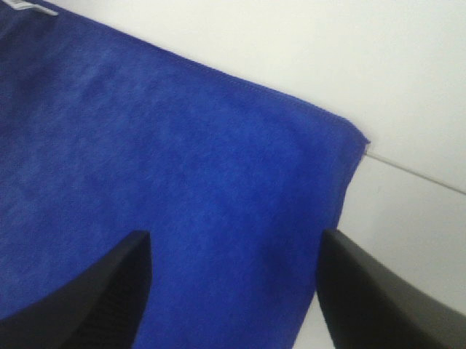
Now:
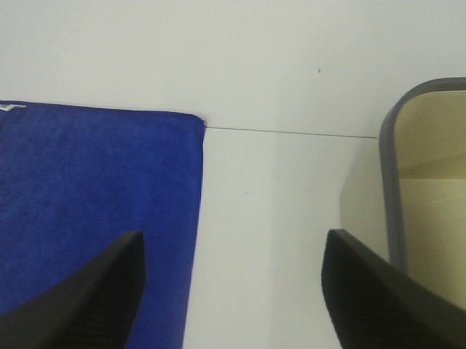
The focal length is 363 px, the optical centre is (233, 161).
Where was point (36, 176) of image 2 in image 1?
[30, 138]
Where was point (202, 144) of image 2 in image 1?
[347, 186]
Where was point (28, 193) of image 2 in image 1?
[7, 163]
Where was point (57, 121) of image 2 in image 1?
[98, 53]
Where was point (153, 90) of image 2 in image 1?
[281, 47]
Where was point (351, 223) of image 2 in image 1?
out of view
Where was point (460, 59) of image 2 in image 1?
out of view
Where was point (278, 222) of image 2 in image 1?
out of view
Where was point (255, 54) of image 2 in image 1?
out of view
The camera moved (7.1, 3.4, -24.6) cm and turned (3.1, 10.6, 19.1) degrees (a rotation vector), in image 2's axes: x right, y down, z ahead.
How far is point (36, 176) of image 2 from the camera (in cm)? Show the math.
In image 1: (30, 138)
Lens distortion: small
Corrected for the turn = (30, 138) rotated by (-3.1, -10.6, -19.1) degrees = (-61, 245)
Parallax in x = -61 - 36 = -97 px
Pixels from centre = -61 - 233 = -294 px
Depth = (focal length * move right - pixels from centre * move ahead) / parallax = (363 * 7.1 - (-294) * (-24.6)) / (-97) = (2577.3 - 7232.4) / (-97) = -4655.1 / (-97) = 48.0 cm
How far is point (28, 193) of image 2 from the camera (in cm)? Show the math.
In image 1: (7, 163)
Lens distortion: small
Corrected for the turn = (7, 163) rotated by (-3.1, -10.6, -19.1) degrees = (-81, 282)
Parallax in x = -81 - 28 = -109 px
Pixels from centre = -81 - 233 = -314 px
Depth = (focal length * move right - pixels from centre * move ahead) / parallax = (363 * 7.1 - (-314) * (-24.6)) / (-109) = (2577.3 - 7724.4) / (-109) = -5147.1 / (-109) = 47.2 cm
